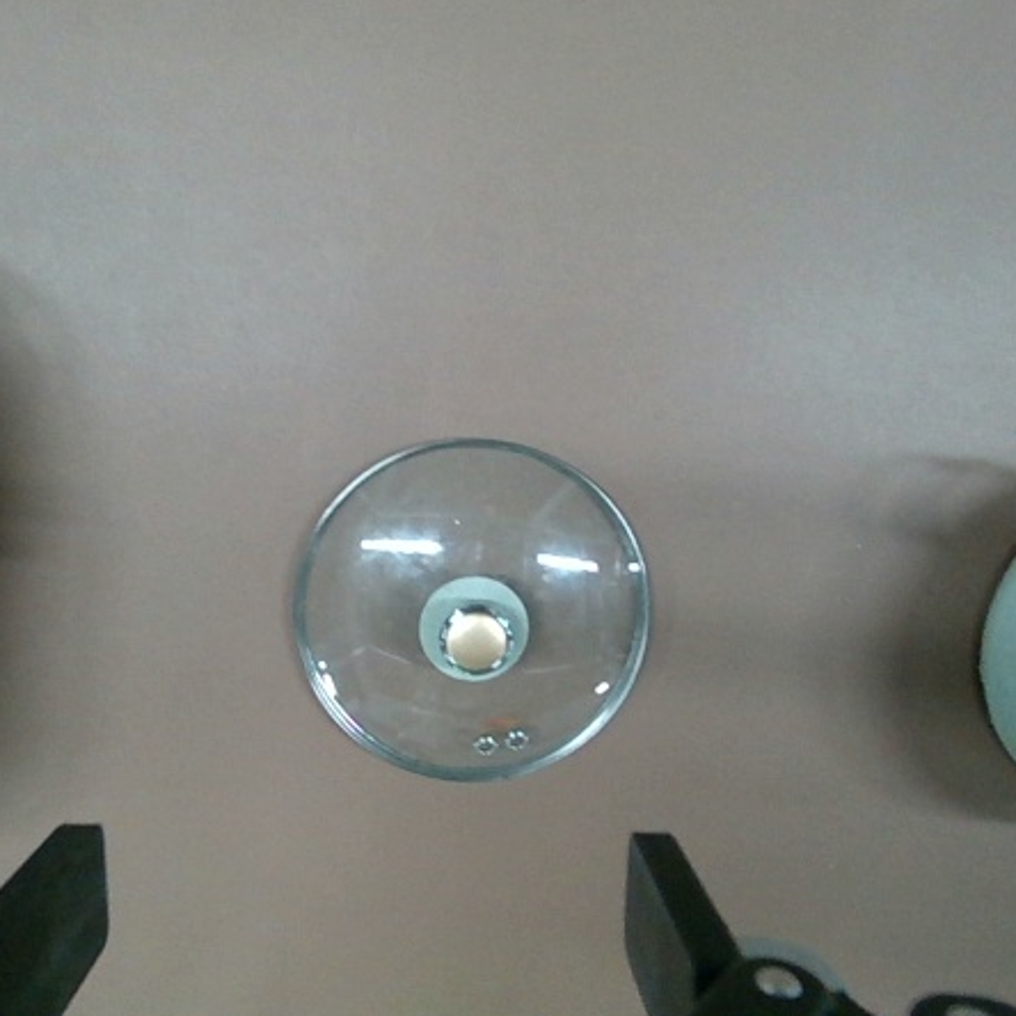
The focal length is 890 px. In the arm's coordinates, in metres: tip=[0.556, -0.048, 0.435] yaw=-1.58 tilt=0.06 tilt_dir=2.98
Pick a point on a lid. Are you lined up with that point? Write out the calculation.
Lid: pixel (472, 605)
Spot straight below the gripper: (414, 539)
Offset right in the image ≈ 0.037 m
Offset up in the image ≈ -0.038 m
Image right, in the arm's axes = (cos(yaw), sin(yaw)) = (cos(-1.58), sin(-1.58)) = (-0.009, -1.000)
Image up, in the arm's axes = (-sin(yaw), cos(yaw)) = (1.000, -0.009)
Move = offset right × image right + offset up × image up = 0.037 × (-0.009, -1.000) + (-0.038) × (1.000, -0.009) = (-0.038, -0.037) m
New position = tip + move = (0.556, -0.048) + (-0.038, -0.037) = (0.518, -0.085) m
Distance to move = √((-0.038)² + (-0.037)²) = 0.053 m
Lined up (within 0.02 m)? 0.053 ≥ 0.02, so no
